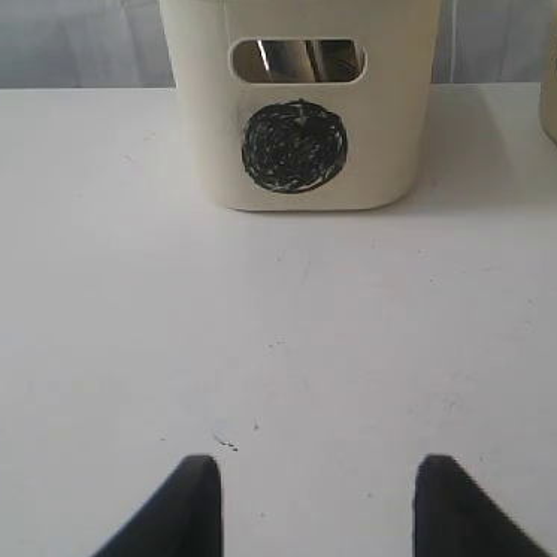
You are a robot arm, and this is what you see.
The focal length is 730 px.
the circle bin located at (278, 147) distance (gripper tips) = 37 centimeters
